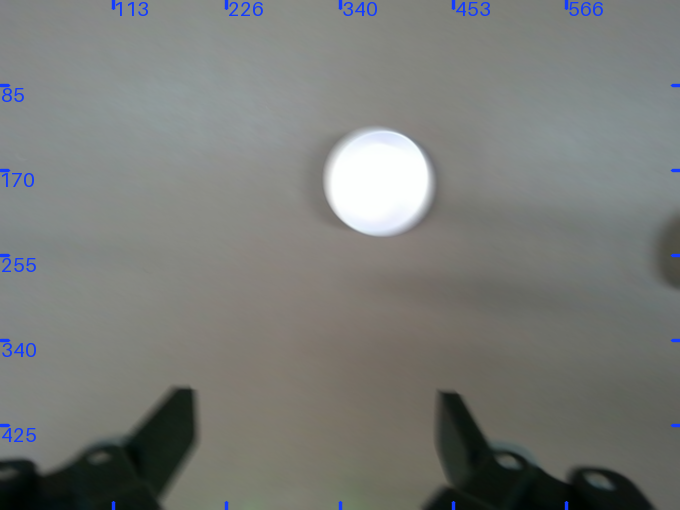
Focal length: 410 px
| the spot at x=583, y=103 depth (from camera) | 48.8 centimeters. |
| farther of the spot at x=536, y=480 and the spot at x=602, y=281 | The spot at x=602, y=281. |
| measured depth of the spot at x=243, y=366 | 57.7 centimeters. |
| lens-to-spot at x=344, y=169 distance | 49.5 centimeters. |
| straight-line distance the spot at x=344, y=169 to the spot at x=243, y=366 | 30.5 centimeters. |
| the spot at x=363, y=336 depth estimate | 56.3 centimeters. |
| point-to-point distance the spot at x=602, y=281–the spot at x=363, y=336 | 32.3 centimeters. |
